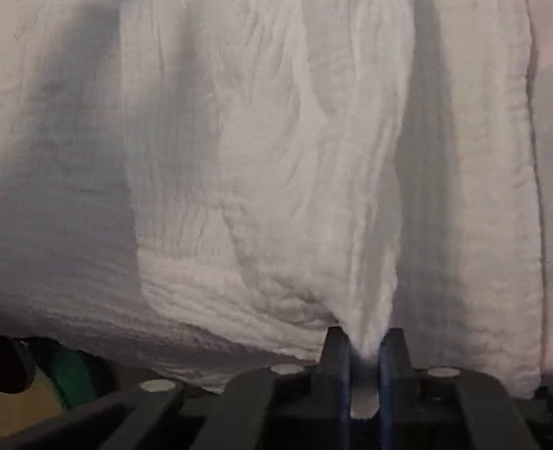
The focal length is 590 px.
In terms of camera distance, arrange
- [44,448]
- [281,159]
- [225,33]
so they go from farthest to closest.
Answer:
[225,33]
[281,159]
[44,448]

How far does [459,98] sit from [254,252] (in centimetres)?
9.4

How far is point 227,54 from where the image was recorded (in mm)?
249

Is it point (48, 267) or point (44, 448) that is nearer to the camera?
point (44, 448)

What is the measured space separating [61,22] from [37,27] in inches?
0.89

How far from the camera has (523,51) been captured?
0.200 metres

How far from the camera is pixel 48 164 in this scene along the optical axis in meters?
0.298

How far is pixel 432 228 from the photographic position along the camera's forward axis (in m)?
0.203

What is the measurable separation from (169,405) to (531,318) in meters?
0.140

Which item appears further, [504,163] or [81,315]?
[81,315]

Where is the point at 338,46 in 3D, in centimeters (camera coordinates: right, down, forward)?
(1.9, -5.8, 18.7)

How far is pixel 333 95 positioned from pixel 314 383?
106mm

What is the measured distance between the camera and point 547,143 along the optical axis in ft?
0.636

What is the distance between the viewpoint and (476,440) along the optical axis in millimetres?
72

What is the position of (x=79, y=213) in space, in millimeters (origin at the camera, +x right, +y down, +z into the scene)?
(-97, -5, 282)

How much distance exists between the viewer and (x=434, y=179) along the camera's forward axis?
0.205 metres

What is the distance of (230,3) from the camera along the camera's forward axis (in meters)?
0.254

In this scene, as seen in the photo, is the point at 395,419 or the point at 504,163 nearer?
the point at 395,419

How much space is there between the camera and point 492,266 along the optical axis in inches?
7.62

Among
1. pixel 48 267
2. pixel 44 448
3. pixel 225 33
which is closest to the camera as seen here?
pixel 44 448

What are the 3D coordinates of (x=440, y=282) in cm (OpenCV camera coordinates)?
(5.6, 2.0, 20.0)

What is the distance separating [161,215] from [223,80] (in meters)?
0.063

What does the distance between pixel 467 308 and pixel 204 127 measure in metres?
0.132
